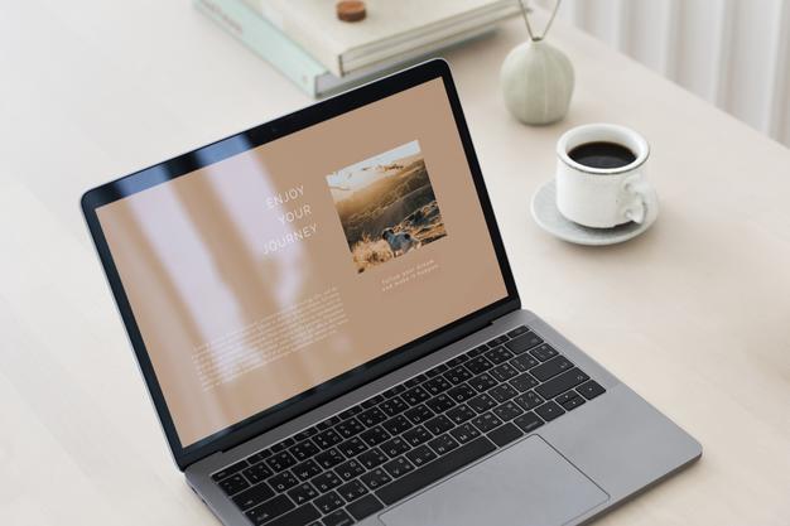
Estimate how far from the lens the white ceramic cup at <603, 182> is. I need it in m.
1.596 m
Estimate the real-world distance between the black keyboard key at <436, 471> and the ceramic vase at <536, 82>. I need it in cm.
49.2 cm
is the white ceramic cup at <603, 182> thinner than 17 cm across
yes
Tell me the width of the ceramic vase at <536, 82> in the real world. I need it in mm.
81 mm
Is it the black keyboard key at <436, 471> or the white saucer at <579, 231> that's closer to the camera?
the black keyboard key
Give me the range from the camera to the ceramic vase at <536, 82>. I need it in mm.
1756 mm
